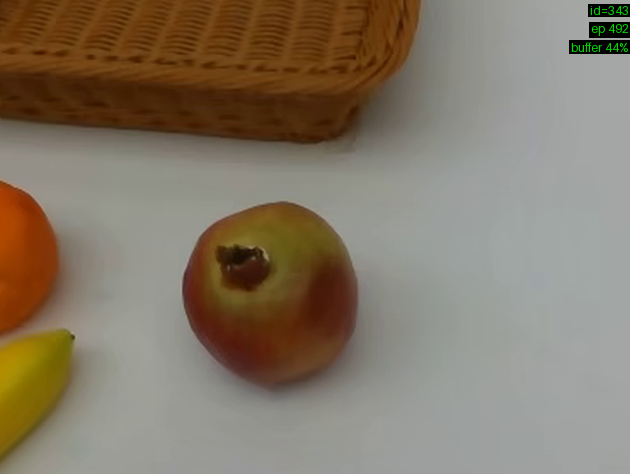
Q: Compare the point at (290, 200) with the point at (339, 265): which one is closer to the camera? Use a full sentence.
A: Of the point at (290, 200) and the point at (339, 265), the lower depth value goes to the point at (339, 265).
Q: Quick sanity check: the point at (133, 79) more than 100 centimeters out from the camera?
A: No.
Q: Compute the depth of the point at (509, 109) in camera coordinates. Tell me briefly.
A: The point at (509, 109) is at a depth of 56.9 centimeters.
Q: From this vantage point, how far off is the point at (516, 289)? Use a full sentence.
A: The photo places the point at (516, 289) at a depth of 48.4 centimeters.
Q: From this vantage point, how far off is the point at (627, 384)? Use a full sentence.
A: From the lens, the point at (627, 384) is about 44.6 centimeters away.
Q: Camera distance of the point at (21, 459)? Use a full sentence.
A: The camera is separated from the point at (21, 459) by 43.2 centimeters.
